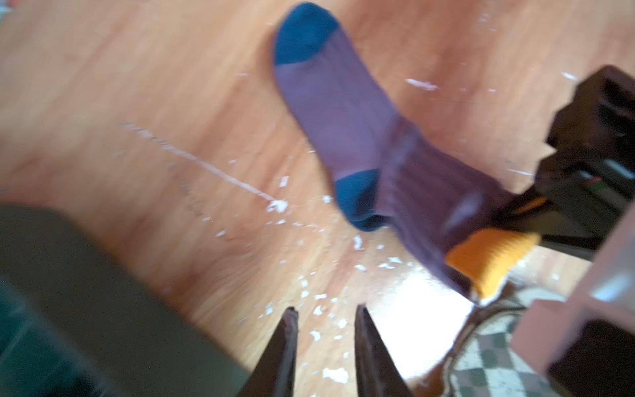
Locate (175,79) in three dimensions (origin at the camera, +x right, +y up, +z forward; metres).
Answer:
(-0.148, 0.105, 0.224)

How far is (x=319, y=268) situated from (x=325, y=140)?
0.358ft

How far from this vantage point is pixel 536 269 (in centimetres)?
18.9

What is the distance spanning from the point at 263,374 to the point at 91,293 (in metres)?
0.16

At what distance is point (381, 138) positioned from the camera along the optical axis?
20.8cm

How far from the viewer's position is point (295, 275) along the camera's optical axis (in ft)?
0.64

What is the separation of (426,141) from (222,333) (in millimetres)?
240

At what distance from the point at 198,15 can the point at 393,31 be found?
204 millimetres

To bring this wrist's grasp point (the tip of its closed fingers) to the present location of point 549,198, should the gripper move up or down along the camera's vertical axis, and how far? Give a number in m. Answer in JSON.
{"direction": "up", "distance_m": 0.048}

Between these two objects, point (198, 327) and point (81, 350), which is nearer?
point (81, 350)

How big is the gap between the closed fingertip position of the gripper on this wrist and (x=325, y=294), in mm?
103

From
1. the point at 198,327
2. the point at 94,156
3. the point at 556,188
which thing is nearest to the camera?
the point at 556,188

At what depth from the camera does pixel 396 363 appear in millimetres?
182

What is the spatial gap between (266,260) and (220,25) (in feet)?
0.75

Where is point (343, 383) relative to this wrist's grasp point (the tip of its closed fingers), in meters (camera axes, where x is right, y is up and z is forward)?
(0.018, -0.096, 0.087)

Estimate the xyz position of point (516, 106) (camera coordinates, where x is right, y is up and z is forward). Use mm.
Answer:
(183, 75, 210)

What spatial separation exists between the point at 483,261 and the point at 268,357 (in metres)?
0.15

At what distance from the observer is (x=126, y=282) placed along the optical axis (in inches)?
7.15

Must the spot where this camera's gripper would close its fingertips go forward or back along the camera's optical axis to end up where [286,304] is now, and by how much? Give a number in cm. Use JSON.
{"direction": "forward", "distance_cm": 9.7}

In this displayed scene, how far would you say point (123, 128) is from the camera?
21.8 centimetres

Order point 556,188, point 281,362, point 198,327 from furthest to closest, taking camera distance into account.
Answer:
point 198,327, point 556,188, point 281,362

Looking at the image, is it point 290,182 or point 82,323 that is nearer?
point 82,323

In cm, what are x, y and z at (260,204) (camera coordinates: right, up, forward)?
(-5.7, -1.1, 20.4)

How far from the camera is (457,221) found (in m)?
0.18

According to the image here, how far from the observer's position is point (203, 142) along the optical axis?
21.4 centimetres

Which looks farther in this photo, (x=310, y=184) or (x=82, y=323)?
(x=310, y=184)

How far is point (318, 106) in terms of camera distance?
0.704ft
